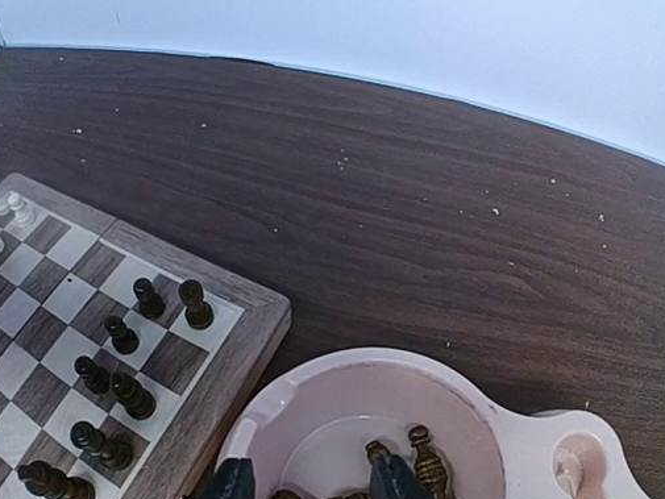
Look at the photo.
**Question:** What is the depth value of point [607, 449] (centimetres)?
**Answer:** 18.7 cm.

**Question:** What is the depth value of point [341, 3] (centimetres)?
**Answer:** 44.1 cm.

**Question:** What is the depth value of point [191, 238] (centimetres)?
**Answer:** 32.1 cm.

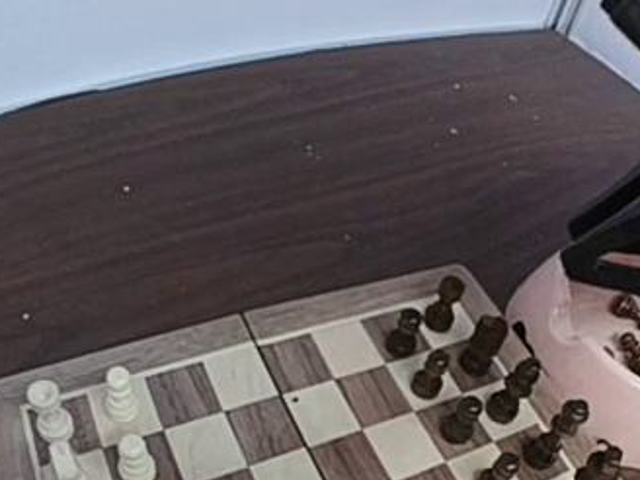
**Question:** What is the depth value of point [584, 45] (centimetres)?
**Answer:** 83.7 cm.

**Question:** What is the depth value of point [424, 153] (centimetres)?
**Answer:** 52.5 cm.

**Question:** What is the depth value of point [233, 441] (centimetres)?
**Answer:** 28.5 cm.

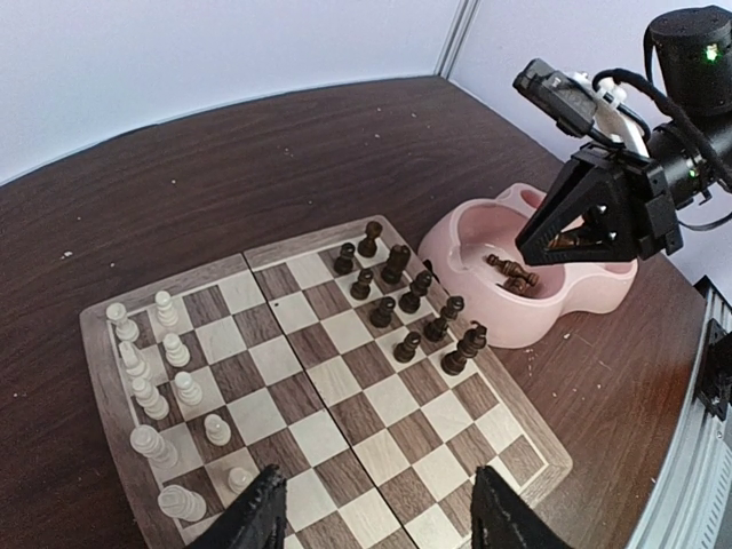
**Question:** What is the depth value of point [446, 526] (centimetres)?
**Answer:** 21.1 cm.

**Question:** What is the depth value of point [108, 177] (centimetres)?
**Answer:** 35.1 cm.

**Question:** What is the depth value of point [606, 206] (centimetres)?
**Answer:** 21.2 cm.

